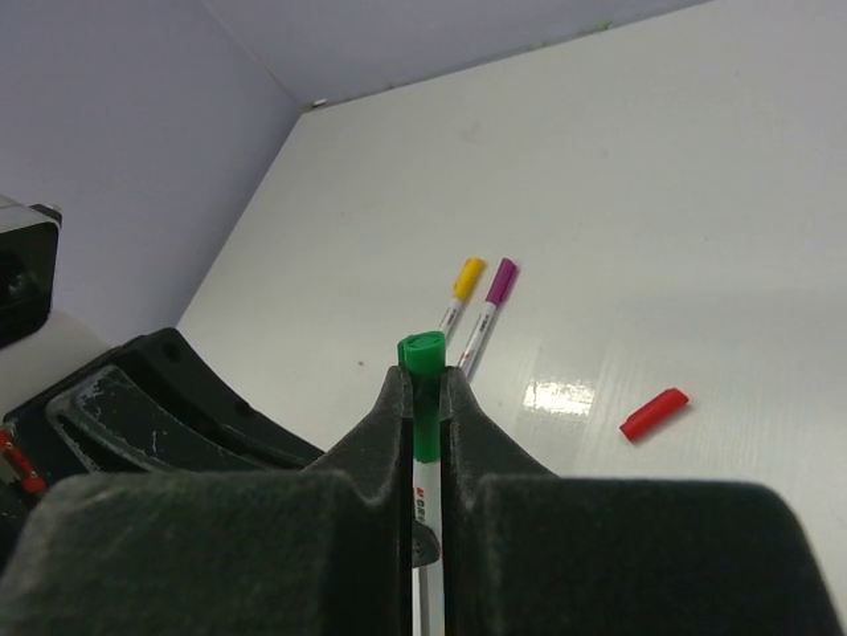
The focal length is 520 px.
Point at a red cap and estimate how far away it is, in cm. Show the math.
Position in the image: (668, 400)
Edge pixels: (625, 433), (682, 392)
Apparent size = √((682 - 625)² + (433 - 392)²) = 70 px
True size ≈ 4.0 cm
Distance from the camera = focal length · true size / apparent size = 520 · 4.0 / 70 = 29.7 cm
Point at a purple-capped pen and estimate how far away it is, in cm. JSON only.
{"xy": [507, 270], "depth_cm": 41.8}
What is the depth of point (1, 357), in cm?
14.6
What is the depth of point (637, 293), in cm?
35.8
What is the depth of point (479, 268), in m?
0.442
